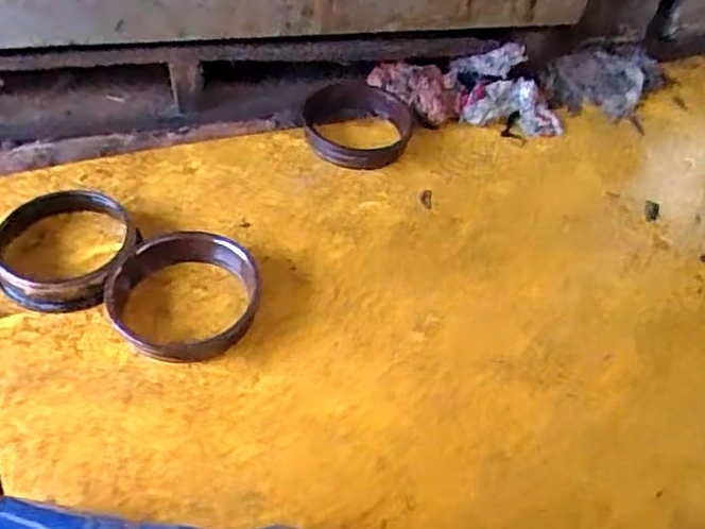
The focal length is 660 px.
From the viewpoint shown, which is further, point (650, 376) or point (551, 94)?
point (551, 94)

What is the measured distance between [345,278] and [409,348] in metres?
0.125

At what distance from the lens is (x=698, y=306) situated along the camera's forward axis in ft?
2.863

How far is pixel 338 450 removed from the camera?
683 mm

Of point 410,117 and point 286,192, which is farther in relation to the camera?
point 410,117

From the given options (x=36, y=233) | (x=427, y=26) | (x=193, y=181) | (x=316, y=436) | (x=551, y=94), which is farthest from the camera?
(x=551, y=94)

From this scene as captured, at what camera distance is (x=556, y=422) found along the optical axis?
73.6 centimetres

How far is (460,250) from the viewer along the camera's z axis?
877mm

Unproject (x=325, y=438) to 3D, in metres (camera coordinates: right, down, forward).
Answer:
(-0.028, 0.181, 0.691)

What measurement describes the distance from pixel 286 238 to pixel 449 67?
405 mm

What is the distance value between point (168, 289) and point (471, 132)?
531mm

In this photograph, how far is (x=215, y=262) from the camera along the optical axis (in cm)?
79.5

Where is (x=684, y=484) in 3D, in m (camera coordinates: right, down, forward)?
(0.352, 0.234, 0.703)

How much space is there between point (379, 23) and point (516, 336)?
0.505m

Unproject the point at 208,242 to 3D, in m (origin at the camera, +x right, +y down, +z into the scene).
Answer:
(-0.171, -0.026, 0.789)

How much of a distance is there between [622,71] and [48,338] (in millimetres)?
979

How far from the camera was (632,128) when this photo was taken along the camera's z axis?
3.552 feet

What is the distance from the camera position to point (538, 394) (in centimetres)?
75.5

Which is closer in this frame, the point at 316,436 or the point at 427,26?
the point at 316,436

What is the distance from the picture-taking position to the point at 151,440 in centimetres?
66.6

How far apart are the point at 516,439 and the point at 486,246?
270 mm

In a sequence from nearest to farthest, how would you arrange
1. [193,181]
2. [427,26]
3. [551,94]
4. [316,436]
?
[316,436], [193,181], [427,26], [551,94]

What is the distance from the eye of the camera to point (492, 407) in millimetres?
744
